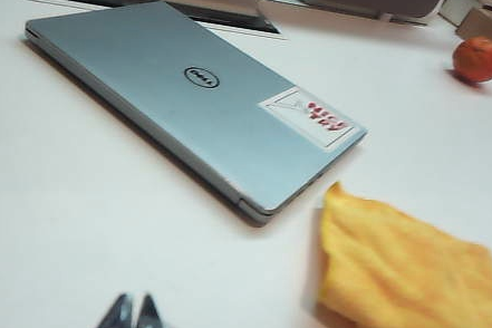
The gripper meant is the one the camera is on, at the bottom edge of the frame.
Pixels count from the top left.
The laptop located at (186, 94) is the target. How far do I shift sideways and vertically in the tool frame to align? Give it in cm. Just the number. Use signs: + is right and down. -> (+0.8, +15.5)
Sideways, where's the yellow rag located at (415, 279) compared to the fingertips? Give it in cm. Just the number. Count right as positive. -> +18.5
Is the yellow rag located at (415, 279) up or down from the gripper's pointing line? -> down
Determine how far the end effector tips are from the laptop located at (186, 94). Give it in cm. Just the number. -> 42.4
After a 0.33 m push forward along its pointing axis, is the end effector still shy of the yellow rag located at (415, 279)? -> no
